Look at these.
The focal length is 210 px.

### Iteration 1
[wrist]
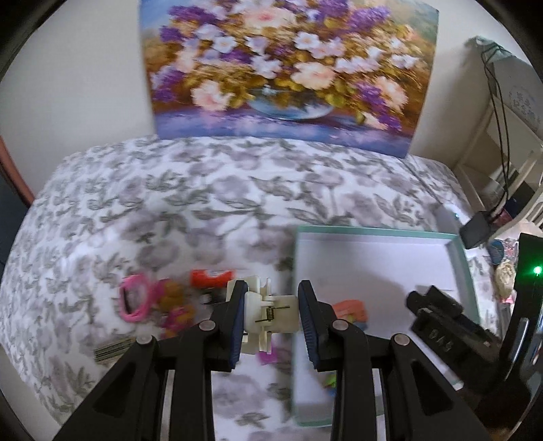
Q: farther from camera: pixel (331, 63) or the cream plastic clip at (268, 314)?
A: Pixel (331, 63)
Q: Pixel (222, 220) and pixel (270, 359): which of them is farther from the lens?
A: Pixel (222, 220)

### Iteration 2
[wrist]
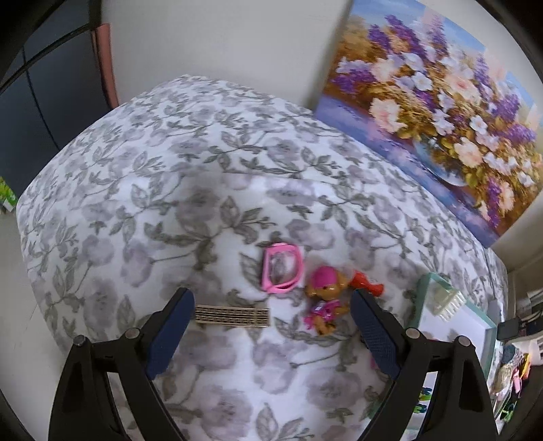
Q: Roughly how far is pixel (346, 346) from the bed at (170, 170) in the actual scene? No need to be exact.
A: Approximately 366 mm
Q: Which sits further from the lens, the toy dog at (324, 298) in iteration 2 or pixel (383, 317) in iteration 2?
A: The toy dog at (324, 298) in iteration 2
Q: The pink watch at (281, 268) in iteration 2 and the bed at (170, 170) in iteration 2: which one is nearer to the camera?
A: The pink watch
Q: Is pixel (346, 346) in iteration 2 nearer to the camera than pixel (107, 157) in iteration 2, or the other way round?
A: Pixel (346, 346) in iteration 2
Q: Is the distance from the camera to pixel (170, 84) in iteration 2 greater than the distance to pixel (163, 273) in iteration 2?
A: Yes
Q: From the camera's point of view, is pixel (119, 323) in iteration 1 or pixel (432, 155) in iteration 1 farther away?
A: Pixel (432, 155) in iteration 1
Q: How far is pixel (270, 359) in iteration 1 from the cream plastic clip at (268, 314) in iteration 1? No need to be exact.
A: Approximately 122 mm
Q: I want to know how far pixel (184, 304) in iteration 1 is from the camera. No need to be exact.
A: Approximately 216 mm
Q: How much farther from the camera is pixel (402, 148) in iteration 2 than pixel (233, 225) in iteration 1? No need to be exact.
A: 78 mm
